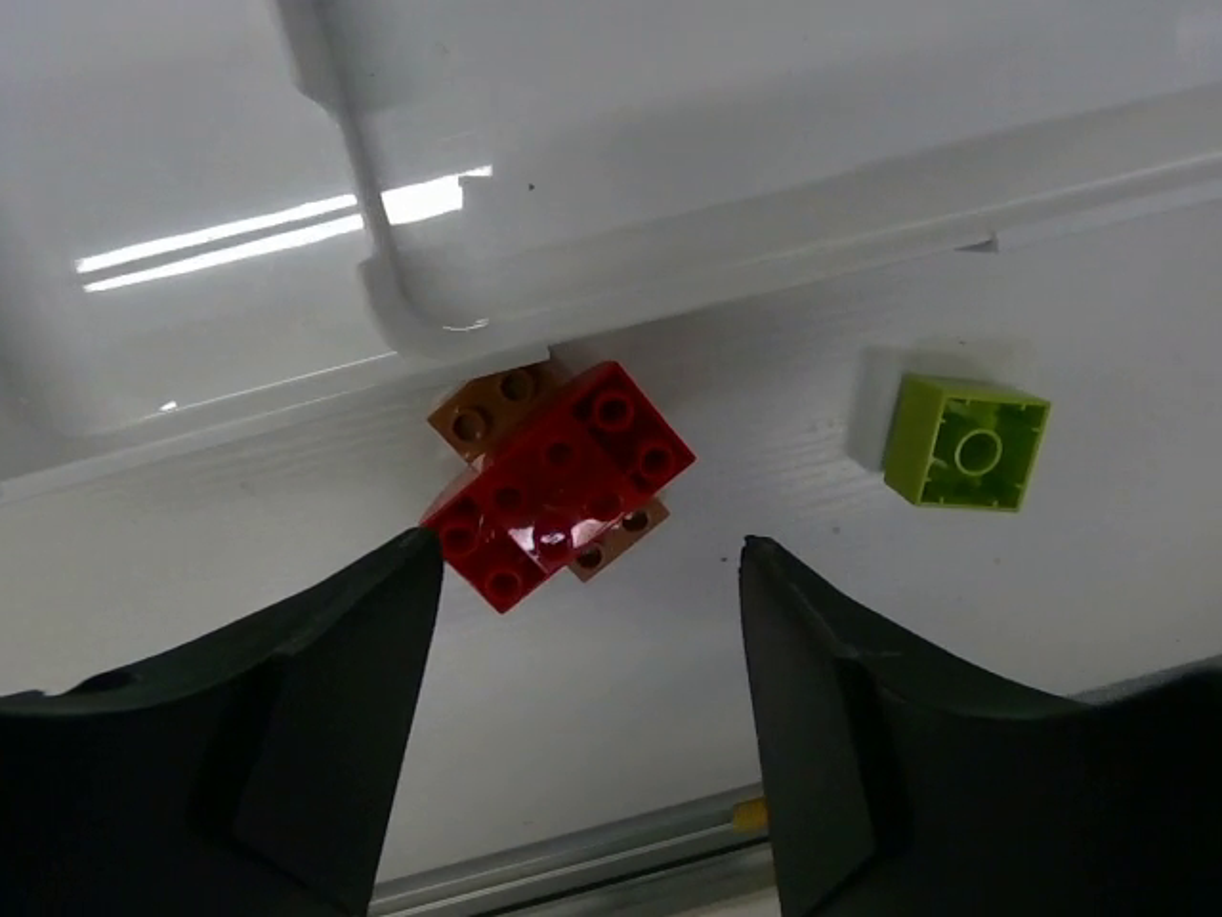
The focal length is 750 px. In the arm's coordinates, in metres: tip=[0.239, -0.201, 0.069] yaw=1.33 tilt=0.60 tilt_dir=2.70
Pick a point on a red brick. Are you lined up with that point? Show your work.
Red brick: pixel (558, 478)
Going straight down, the gripper lands at: (568, 496)
Error right in the picture ≈ -0.002 m
Error up in the picture ≈ 0.005 m
Picture right, in the arm's axes = (cos(yaw), sin(yaw)) = (cos(1.33), sin(1.33)) = (0.238, 0.971)
Picture up, in the arm's axes = (-sin(yaw), cos(yaw)) = (-0.971, 0.238)
Move = error right × picture right + error up × picture up = -0.002 × (0.238, 0.971) + 0.005 × (-0.971, 0.238) = (-0.005, -0.001) m
Goal = tip + move = (0.239, -0.201) + (-0.005, -0.001) = (0.234, -0.202) m
Distance to move = √((-0.005)² + (-0.001)²) = 0.005 m
Lined up (within 0.02 m)? 0.005 < 0.02, so yes
